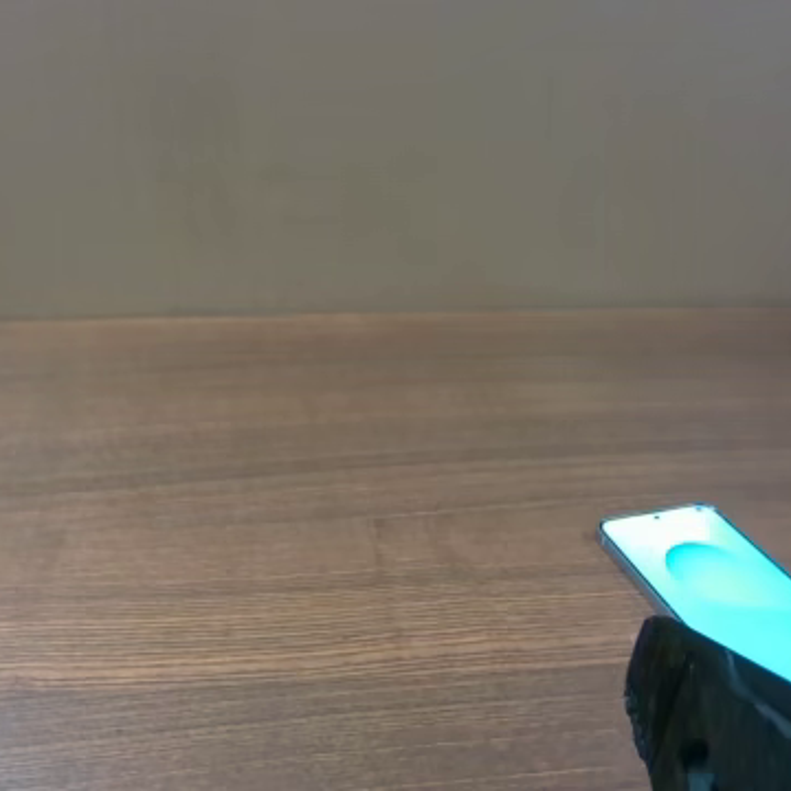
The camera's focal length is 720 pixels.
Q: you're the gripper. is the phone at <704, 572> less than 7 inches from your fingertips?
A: no
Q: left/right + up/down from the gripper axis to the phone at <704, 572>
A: right 7.7 inches, then down 6.0 inches
